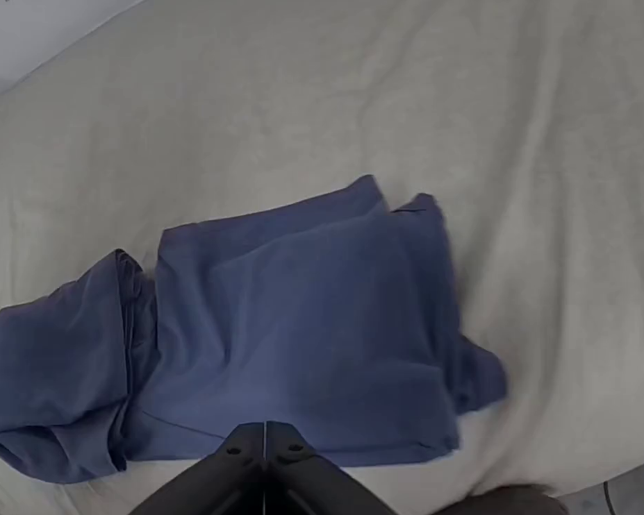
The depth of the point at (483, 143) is 10.7 inches.
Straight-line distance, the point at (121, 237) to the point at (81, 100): 14.9 inches.
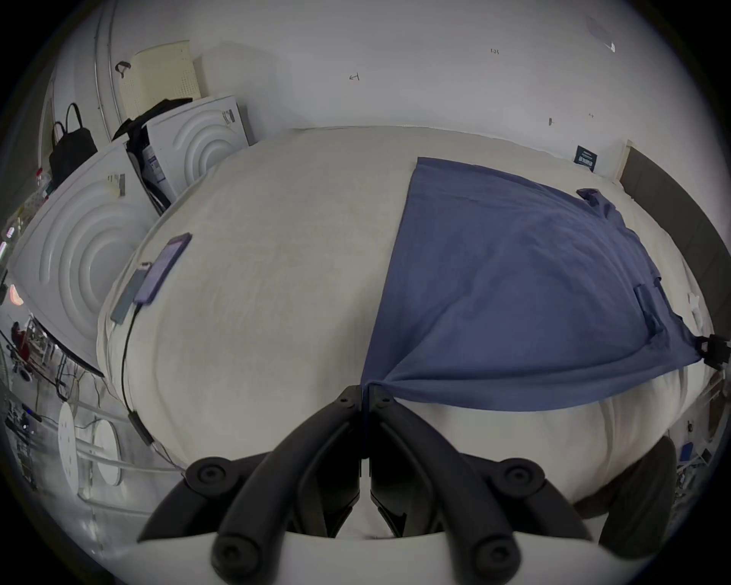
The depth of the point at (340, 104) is 31.6 inches.
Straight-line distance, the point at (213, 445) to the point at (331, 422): 7.1 inches.
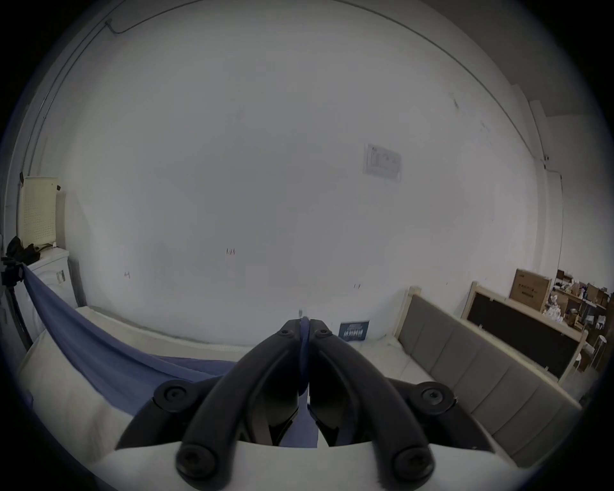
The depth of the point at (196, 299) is 29.3 inches.
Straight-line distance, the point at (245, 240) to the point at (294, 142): 18.1 inches.
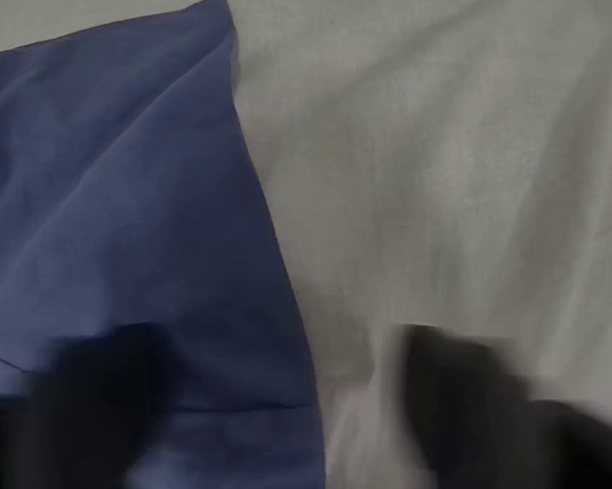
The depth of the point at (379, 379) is 4.5 inches.
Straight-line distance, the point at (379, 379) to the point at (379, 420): 0.6 inches.
